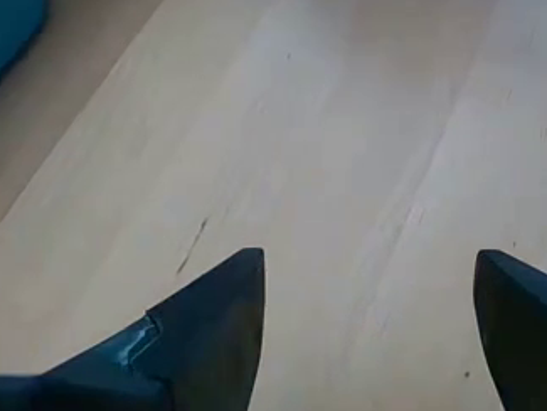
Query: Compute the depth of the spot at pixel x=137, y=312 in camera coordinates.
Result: 193 mm
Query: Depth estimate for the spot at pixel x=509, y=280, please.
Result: 86 mm
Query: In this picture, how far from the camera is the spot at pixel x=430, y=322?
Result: 178 mm
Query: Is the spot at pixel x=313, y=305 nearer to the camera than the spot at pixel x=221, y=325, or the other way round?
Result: the spot at pixel x=221, y=325
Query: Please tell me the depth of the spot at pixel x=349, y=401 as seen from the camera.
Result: 172 mm
